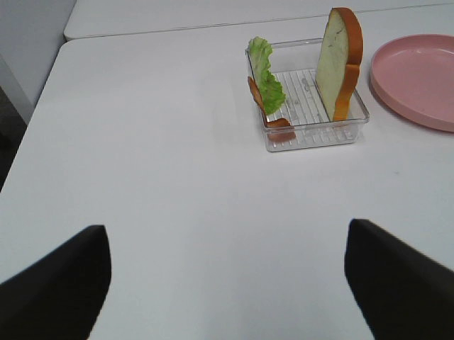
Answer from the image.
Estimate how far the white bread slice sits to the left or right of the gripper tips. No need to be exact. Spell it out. one hundred forty-nine millimetres right
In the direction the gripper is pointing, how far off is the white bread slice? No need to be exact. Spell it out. three hundred fifty millimetres
